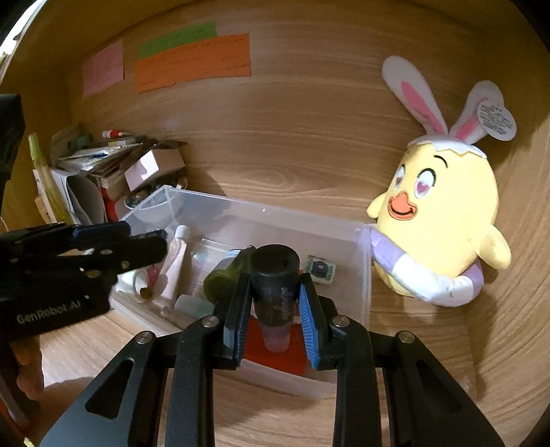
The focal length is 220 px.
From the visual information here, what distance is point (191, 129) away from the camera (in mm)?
297

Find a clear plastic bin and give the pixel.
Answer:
(360, 275)

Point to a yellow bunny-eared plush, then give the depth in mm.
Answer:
(442, 225), 146 mm

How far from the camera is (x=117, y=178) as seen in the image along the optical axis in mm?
270

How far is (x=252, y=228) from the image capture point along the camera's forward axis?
0.833 ft

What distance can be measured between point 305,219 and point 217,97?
0.209 meters

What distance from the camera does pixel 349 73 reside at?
0.690 feet

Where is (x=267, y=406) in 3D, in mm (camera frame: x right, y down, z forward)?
(-6, 149, 132)

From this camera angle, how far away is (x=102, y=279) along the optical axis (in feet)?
0.225

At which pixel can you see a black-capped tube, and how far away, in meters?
[277,288], 0.104 meters

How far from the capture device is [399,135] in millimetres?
238

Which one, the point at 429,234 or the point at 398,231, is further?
the point at 398,231

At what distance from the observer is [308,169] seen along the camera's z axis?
0.982ft

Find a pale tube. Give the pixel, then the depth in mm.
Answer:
(177, 261), 237 mm

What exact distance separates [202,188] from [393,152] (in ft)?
0.989

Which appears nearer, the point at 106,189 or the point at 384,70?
the point at 384,70

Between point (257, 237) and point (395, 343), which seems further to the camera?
point (257, 237)

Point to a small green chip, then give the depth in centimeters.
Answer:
(320, 269), 23.6 centimeters

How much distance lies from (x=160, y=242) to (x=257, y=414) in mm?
154

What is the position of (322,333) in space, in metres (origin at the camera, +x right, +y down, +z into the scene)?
(0.017, 0.040, 0.071)

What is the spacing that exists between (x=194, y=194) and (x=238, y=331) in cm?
21.1

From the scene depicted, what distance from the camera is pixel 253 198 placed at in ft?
1.134
